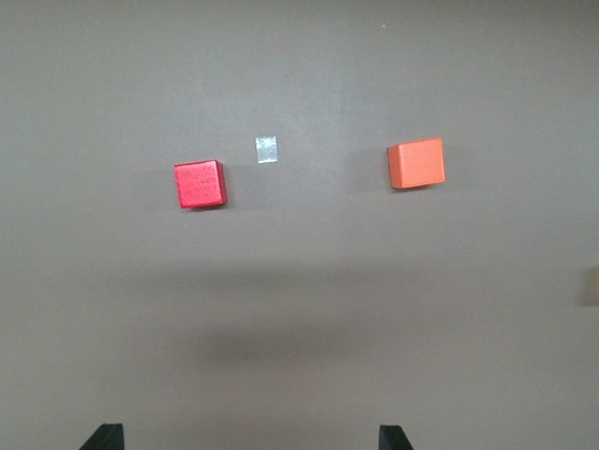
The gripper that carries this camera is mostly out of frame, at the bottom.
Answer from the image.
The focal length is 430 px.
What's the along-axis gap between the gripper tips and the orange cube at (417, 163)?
33.4 cm

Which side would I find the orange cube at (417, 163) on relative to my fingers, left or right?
right

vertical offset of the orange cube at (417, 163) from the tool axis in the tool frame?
up: 15.5 cm

